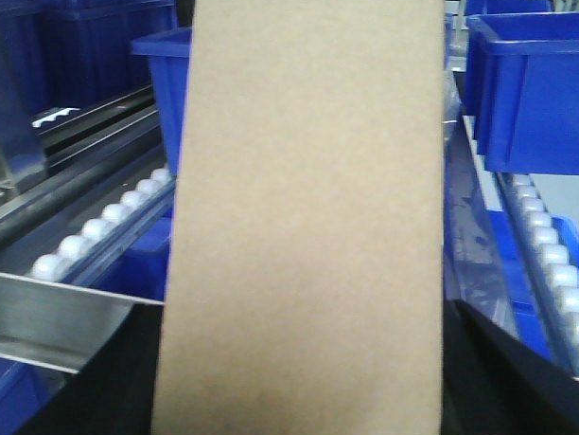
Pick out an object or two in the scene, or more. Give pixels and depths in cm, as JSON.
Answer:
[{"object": "cardboard box", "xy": [301, 221], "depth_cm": 8.8}]

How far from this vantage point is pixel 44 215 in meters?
0.517

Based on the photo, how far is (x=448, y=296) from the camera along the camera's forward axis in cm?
39.8

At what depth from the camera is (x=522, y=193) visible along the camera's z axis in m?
0.638

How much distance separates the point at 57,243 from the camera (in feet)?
1.623

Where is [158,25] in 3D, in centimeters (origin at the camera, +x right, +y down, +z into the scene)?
(-28.2, -41.4, 100.6)

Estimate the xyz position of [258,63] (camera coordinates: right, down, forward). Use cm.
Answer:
(-0.6, -3.0, 9.1)

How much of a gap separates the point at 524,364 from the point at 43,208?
53.2 centimetres

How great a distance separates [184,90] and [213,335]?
50.9 centimetres

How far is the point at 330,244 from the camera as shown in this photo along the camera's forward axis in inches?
3.47

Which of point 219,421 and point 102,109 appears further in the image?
point 102,109

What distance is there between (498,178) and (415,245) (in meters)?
0.654

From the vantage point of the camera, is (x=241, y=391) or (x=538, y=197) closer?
(x=241, y=391)

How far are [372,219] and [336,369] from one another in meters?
0.028

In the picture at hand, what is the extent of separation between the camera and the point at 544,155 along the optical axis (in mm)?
603

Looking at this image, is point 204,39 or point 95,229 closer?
point 204,39

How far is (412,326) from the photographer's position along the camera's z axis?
0.283 feet

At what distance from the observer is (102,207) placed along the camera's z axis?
0.564 metres
